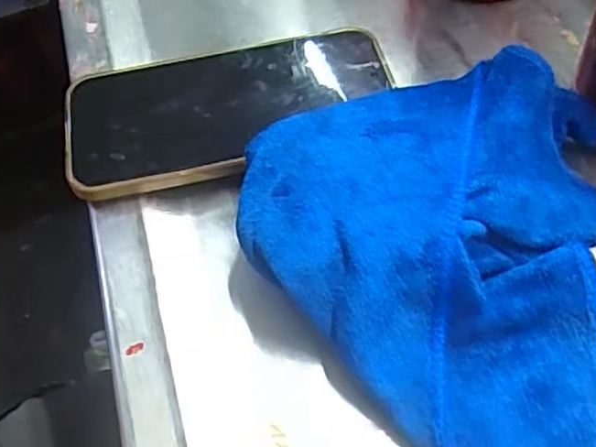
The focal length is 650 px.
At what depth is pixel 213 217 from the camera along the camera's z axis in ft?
0.981

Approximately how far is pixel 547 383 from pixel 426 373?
0.159ft

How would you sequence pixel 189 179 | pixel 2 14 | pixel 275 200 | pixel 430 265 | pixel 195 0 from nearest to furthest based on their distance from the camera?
pixel 430 265 → pixel 275 200 → pixel 189 179 → pixel 195 0 → pixel 2 14

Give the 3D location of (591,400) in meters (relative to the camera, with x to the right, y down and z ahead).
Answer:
(0.106, 0.064, 0.237)

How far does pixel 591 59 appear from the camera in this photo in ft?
0.939

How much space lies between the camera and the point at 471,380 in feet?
0.803

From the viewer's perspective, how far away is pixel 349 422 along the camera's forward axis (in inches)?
11.42

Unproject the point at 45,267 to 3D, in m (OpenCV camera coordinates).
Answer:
(-0.458, 0.080, 1.168)

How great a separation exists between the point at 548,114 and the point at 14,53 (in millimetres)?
921

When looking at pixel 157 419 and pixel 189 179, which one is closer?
pixel 157 419

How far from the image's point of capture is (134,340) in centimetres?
25.9

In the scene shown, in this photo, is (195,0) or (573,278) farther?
(195,0)

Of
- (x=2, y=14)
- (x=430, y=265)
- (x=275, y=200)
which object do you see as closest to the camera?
(x=430, y=265)

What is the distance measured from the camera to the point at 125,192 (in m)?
0.294

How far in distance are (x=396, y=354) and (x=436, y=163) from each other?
75 millimetres

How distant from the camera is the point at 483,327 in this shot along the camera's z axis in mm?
248

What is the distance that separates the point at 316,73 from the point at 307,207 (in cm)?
10.4

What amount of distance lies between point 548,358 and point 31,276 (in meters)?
1.087

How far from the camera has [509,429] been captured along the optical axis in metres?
0.235

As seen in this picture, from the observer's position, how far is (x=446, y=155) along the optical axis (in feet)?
0.847

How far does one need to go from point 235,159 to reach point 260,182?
3.3 centimetres

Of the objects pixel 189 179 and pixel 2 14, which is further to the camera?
pixel 2 14

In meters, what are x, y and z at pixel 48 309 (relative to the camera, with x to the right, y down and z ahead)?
(-0.452, 0.155, 1.167)
